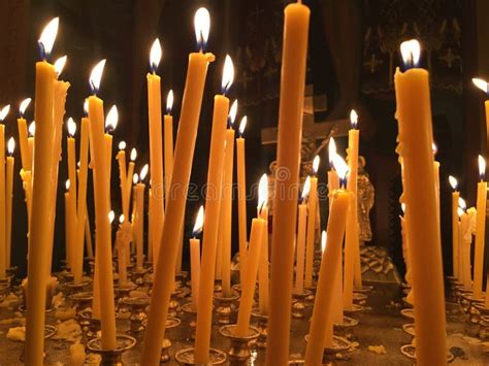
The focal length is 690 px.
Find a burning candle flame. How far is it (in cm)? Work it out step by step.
Pixel: (49, 37)
Edges: (41, 58), (55, 18)
Size in the image = √((55 - 41)² + (58 - 18)²) = 42 px
Real size ≈ 2.5 cm
Depth = focal length × real size / size in the image = 690 × 2.5 / 42 = 41.1 cm
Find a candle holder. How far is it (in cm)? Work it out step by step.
Pixel: (238, 343)
Edges: (234, 324), (240, 364)
Size in the image = √((240 - 234)² + (364 - 324)²) = 40 px
Real size ≈ 2.6 cm
Depth = focal length × real size / size in the image = 690 × 2.6 / 40 = 44.9 cm
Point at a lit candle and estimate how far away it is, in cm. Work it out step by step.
Pixel: (213, 214)
Edges: (200, 361), (227, 56)
Size in the image = √((227 - 200)² + (361 - 56)²) = 306 px
Real size ≈ 19.2 cm
Depth = focal length × real size / size in the image = 690 × 19.2 / 306 = 43.3 cm
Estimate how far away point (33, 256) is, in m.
0.378
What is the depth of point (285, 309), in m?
0.351
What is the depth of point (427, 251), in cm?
33.1
